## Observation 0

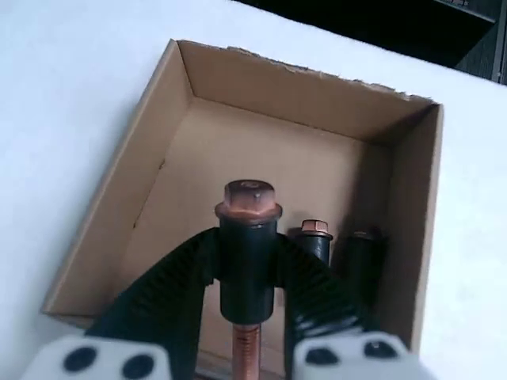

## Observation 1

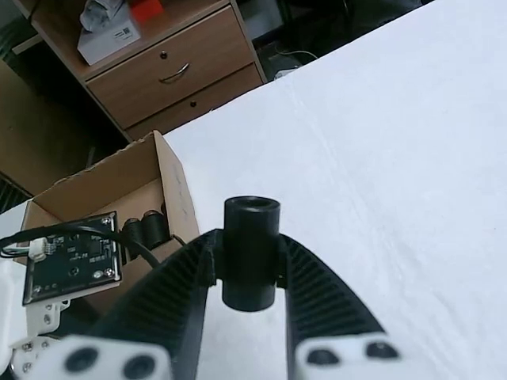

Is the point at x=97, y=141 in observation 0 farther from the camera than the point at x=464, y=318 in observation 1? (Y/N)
Y.
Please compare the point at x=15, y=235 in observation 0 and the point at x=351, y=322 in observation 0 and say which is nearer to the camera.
The point at x=351, y=322 in observation 0.
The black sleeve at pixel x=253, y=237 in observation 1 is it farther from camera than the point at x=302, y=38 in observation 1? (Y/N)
N.
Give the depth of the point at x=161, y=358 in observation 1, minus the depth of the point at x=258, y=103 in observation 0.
-0.155 m.
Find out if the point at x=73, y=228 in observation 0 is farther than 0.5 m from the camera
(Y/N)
N.
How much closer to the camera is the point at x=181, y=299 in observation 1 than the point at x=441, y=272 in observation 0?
0.106 m.
